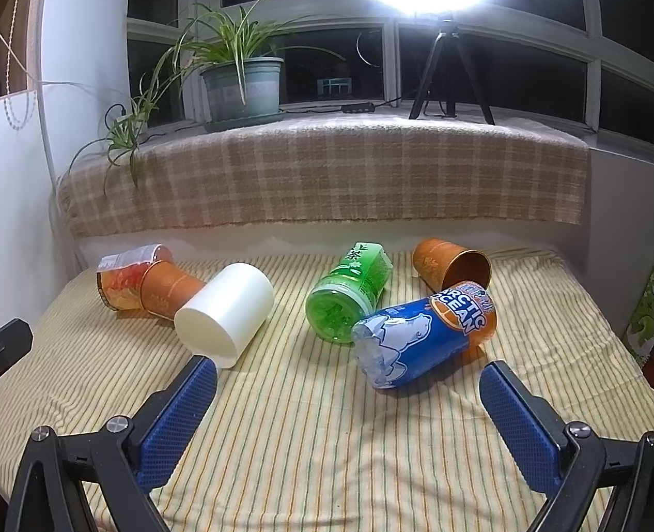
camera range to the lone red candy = lone red candy not found
